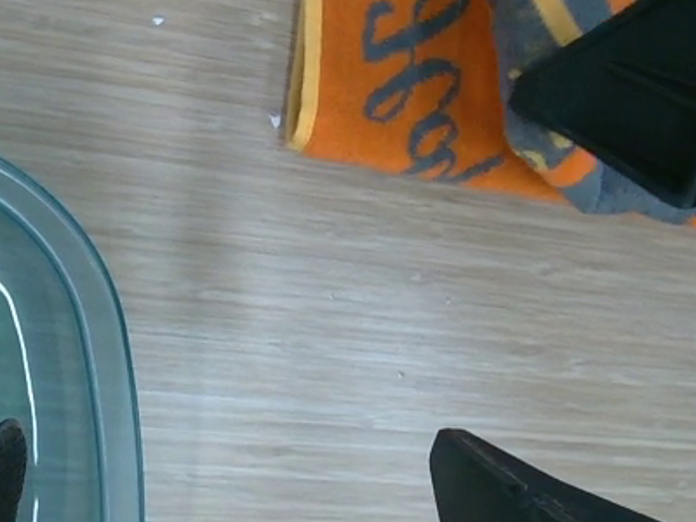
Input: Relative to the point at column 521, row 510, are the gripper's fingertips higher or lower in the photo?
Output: higher
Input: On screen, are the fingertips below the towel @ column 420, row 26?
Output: yes
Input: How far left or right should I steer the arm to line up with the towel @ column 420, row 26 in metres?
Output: 0.078 to the right
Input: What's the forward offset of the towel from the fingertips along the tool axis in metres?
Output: 0.214
